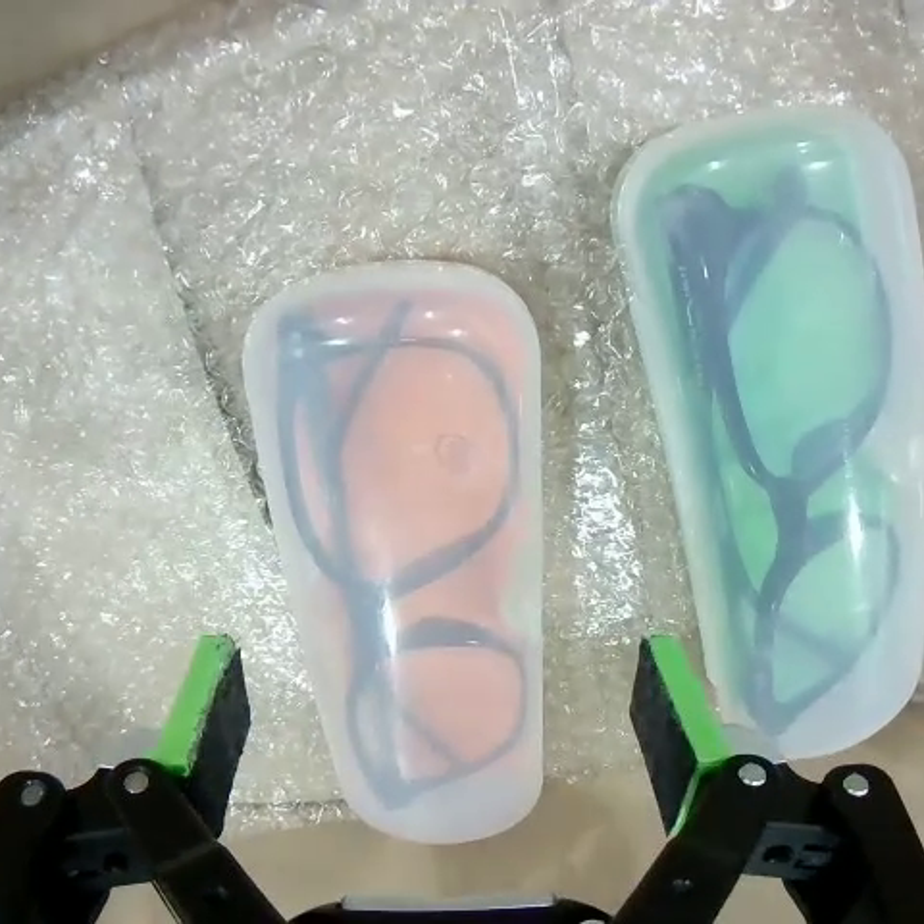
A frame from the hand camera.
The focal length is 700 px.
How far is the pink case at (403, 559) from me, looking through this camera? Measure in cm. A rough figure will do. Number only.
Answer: 17
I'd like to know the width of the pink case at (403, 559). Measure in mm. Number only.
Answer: 66
